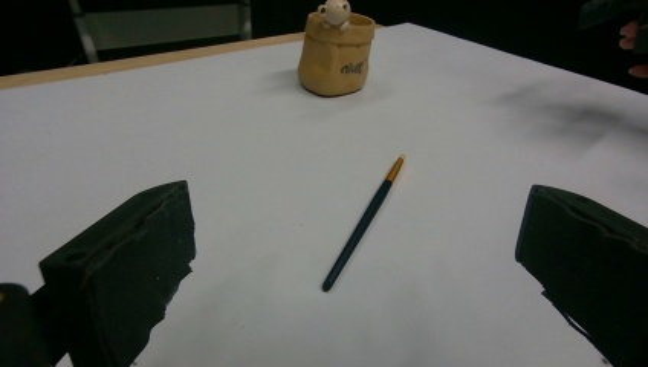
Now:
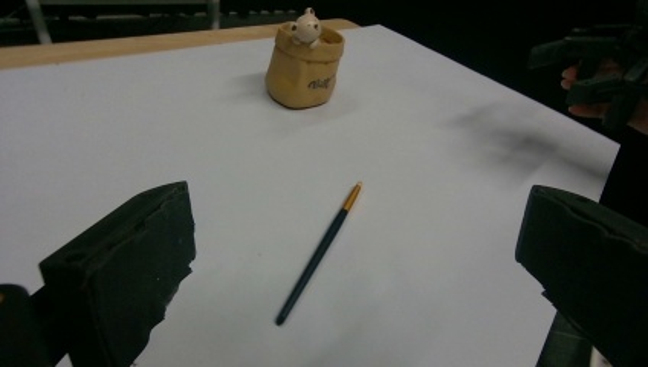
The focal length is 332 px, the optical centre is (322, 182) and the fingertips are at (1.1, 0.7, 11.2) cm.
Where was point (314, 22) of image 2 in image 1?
[342, 3]
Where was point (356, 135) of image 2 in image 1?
[394, 116]
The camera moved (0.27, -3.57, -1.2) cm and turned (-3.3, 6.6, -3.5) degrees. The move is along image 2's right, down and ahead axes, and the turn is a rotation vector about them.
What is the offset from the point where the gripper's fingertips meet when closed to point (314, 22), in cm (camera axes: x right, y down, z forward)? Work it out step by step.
Match in image 1: (342, 3)
Lens distortion: small
Without the rotation = (342, 3) rotated by (3.3, -6.6, 3.5) degrees = (316, -22)
Disparity in y = -22 - 22 = -44 px
Pixels from centre = -22 - 182 = -204 px
Depth = (focal length × move down - pixels from centre × move ahead) / disparity = (332 × (-3.57) - (-204) × (-1.2)) / (-44) = (-1185.24 - 244.8) / (-44) = -1430.04 / (-44) = 32.5 cm
Right of the camera = (x - centre x) × depth / focal length = (314 - 322) × 32.5 / 332 = -0.8 cm
Down from the camera = (y - centre y) × depth / focal length = (22 - 182) × 32.5 / 332 = -15.7 cm
Offset = (right, down, depth) - fingertips = (-0.8, -15.7, 32.5) - (1.1, 0.7, 11.2) = (-1.9, -16.4, 21.3) cm
Is that point where the fingertips would close? no
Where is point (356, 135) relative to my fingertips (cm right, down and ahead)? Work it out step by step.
Match in image 1: (394, 116)
Lens distortion: small
Without the rotation = (394, 116) rotated by (3.3, -6.6, 3.5) degrees = (360, 101)
Disparity in y = 101 - 135 = -34 px
Pixels from centre = 101 - 182 = -81 px
Depth = (focal length × move down - pixels from centre × move ahead) / disparity = (332 × (-3.57) - (-81) × (-1.2)) / (-34) = (-1185.24 - 97.2) / (-34) = -1282.44 / (-34) = 37.7 cm
Right of the camera = (x - centre x) × depth / focal length = (356 - 322) × 37.7 / 332 = 3.9 cm
Down from the camera = (y - centre y) × depth / focal length = (135 - 182) × 37.7 / 332 = -5.3 cm
Offset = (right, down, depth) - fingertips = (3.9, -5.3, 37.7) - (1.1, 0.7, 11.2) = (2.8, -6.0, 26.5) cm
Is that point where the fingertips would close? no
